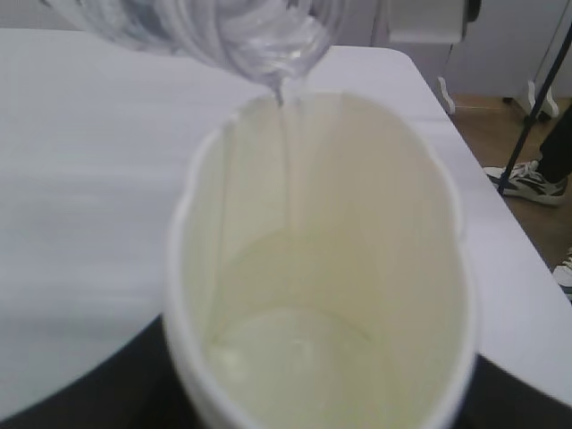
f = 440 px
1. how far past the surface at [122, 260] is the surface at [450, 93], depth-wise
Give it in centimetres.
That's about 179.2 cm.
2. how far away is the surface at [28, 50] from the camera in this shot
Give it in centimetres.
Maybe 41.1 cm.
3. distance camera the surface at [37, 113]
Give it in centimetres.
32.6 cm.
